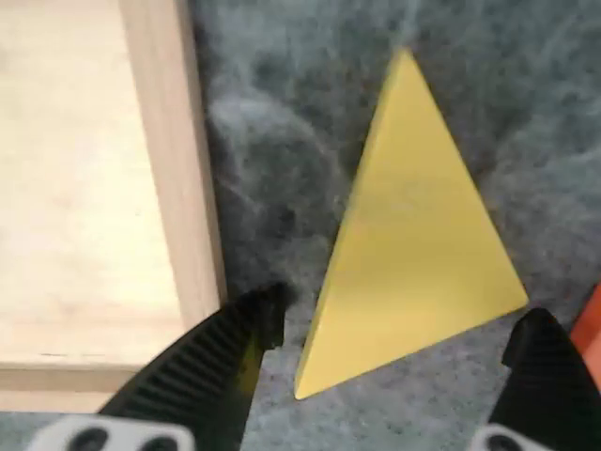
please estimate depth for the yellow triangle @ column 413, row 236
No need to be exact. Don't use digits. Ten centimetres.
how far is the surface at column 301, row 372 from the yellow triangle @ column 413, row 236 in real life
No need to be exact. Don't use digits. Five centimetres.
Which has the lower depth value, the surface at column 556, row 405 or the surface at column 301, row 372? The surface at column 556, row 405.
